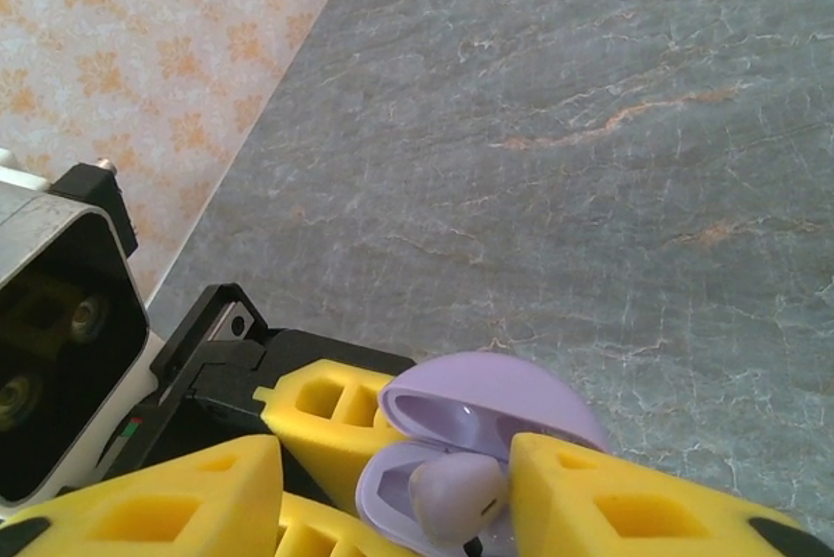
Q: Name the horizontal side of the gripper, as seen in the picture, where the lilac earbud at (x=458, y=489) is.
A: right
Q: Lateral avoidance of the lilac charging case at (x=469, y=401): which direction should the gripper move?
A: left
Q: In the picture, does the path from the lilac earbud to the lilac charging case at (x=469, y=401) go down or up?
A: up
